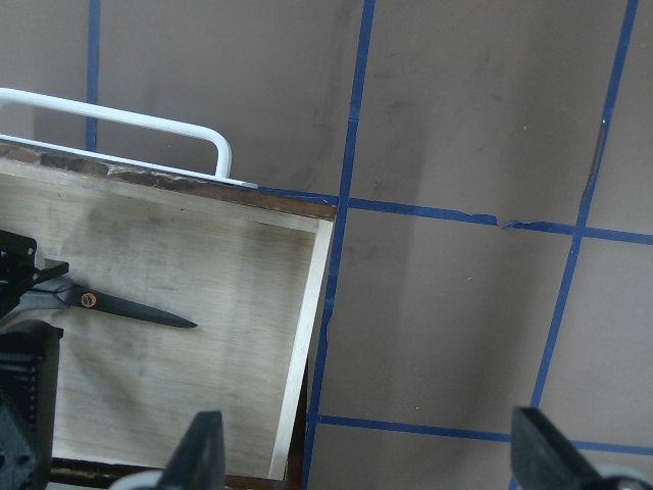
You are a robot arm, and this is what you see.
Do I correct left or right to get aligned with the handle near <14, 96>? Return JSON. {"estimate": "left"}
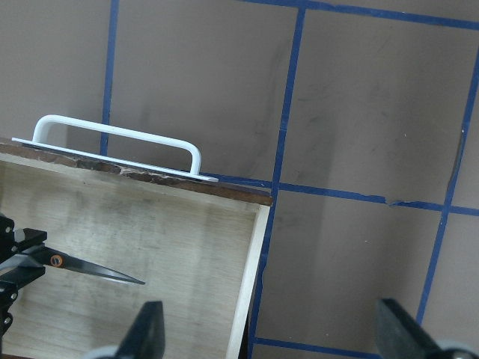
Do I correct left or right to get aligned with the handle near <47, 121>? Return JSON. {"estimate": "left"}
